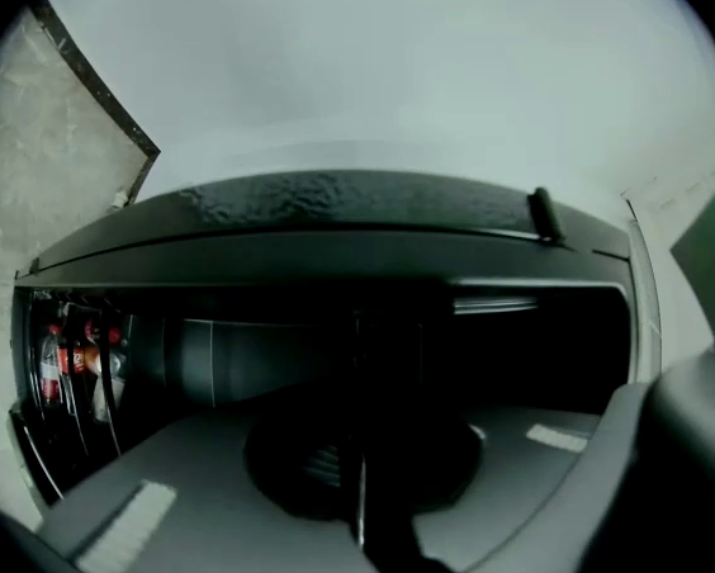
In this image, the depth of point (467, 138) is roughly 47 cm.
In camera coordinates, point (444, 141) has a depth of 48 cm.
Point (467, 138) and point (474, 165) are 10 cm apart.
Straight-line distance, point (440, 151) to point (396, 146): 14 cm.
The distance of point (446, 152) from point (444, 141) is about 4 cm.
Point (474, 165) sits 48 cm from the camera.
